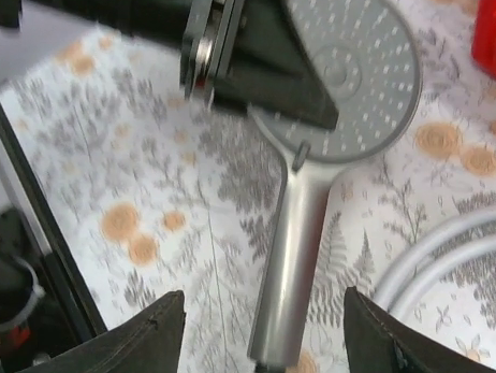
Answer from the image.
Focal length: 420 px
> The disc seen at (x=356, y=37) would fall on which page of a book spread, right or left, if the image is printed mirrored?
Left
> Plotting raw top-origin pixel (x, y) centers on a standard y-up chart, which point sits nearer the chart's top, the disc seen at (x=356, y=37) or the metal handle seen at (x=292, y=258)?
The metal handle
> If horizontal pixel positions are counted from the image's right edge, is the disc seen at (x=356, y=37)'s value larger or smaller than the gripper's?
Smaller
